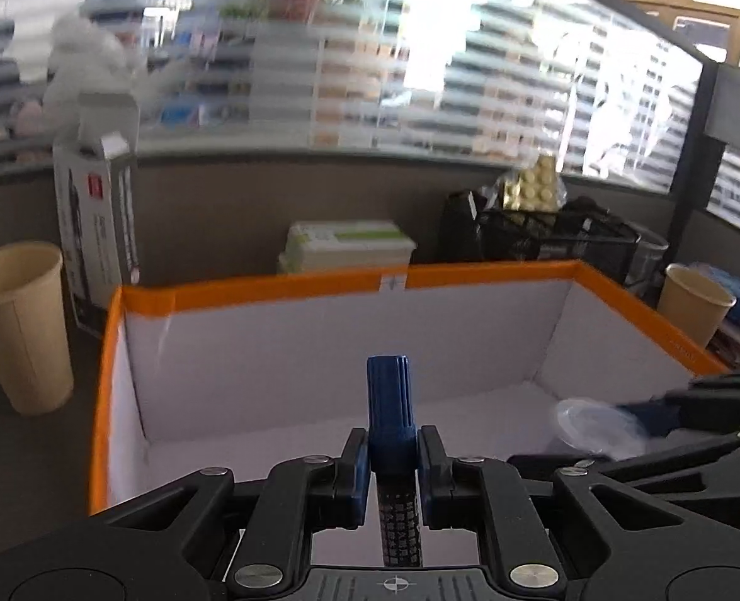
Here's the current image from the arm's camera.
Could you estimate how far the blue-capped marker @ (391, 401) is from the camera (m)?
That's 0.123 metres.
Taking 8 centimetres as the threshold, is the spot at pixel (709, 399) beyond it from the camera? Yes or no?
yes
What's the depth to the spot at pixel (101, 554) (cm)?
Approximately 5.6 centimetres.
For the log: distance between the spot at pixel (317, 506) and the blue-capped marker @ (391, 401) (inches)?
It's about 1.6 inches.
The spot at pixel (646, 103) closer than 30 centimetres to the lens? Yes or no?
no
